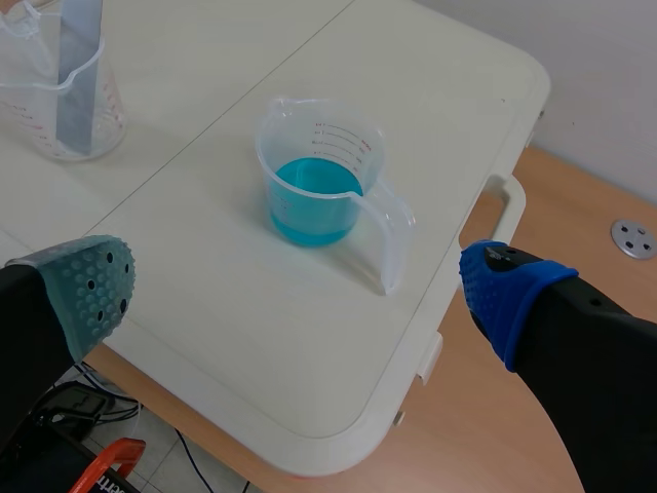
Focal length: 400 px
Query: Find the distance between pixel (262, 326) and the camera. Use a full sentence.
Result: The depth of pixel (262, 326) is 29.7 centimetres.
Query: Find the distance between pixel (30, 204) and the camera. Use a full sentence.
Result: The depth of pixel (30, 204) is 32.0 centimetres.
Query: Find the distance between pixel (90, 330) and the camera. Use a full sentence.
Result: The depth of pixel (90, 330) is 9.4 centimetres.
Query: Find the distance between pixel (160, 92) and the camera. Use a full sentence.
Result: The depth of pixel (160, 92) is 40.0 centimetres.
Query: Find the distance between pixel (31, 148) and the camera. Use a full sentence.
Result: The depth of pixel (31, 148) is 34.7 centimetres.
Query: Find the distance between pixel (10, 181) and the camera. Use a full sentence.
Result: The depth of pixel (10, 181) is 32.8 centimetres.
